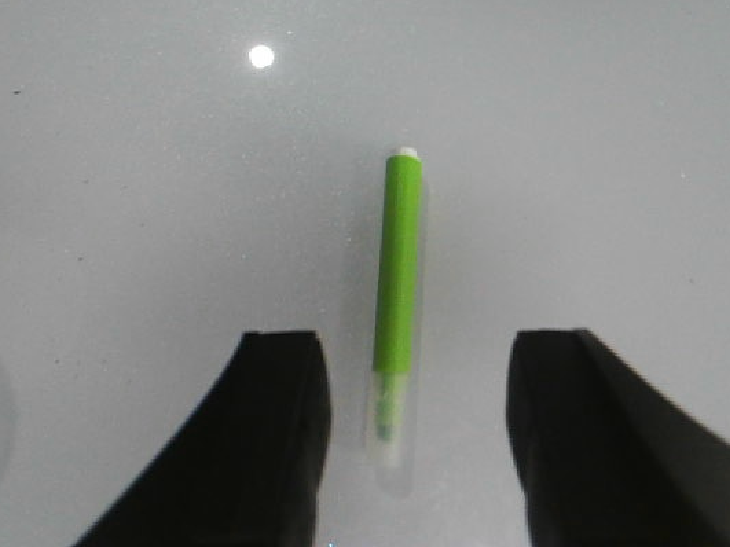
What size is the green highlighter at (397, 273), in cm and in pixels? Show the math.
Real size ≈ 13.5 cm
Edge pixels: (385, 463), (405, 149)
Size in pixels = √((405 - 385)² + (463 - 149)²) = 315 px
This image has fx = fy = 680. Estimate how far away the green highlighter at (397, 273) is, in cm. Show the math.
Distance = focal length · real size / size in pixels = 680 · 13.5 / 315 = 29.1 cm
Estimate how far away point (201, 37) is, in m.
0.333
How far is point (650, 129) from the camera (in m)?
0.318
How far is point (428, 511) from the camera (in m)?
0.273
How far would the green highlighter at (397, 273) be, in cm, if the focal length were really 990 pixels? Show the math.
Distance = focal length · real size / size in pixels = 990 · 13.5 / 315 = 42.4 cm
